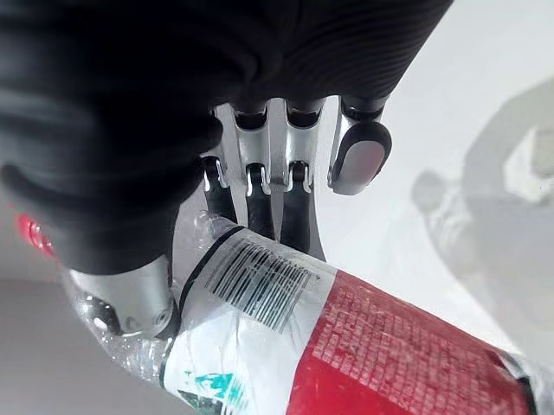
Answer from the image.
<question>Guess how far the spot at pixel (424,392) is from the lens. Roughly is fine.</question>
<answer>Its depth is about 7 centimetres.</answer>
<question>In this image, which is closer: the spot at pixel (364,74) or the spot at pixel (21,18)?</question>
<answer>the spot at pixel (21,18)</answer>
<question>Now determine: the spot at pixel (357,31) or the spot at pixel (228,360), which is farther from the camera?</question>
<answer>The spot at pixel (228,360) is further away.</answer>
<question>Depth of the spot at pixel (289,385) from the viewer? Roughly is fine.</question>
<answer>Somewhere near 7 centimetres.</answer>
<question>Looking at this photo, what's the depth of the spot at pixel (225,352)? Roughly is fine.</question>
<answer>The depth is 8 centimetres.</answer>
